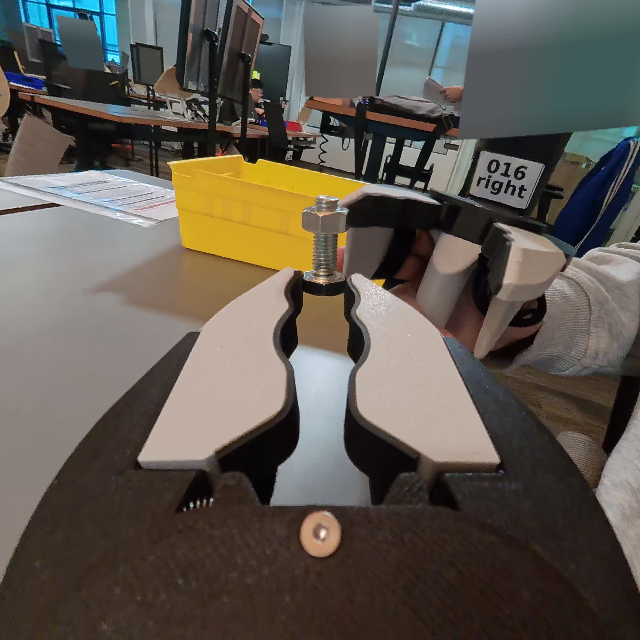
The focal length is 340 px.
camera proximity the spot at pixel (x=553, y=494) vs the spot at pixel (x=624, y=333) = spot at pixel (x=553, y=494)
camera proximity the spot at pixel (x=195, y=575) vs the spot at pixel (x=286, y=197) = spot at pixel (x=195, y=575)
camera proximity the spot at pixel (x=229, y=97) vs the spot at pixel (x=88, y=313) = spot at pixel (x=88, y=313)
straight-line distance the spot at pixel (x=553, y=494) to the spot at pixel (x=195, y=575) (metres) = 0.057
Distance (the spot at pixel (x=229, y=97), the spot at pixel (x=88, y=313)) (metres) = 1.324
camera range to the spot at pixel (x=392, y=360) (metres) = 0.086
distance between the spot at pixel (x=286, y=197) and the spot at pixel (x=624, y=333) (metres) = 0.321
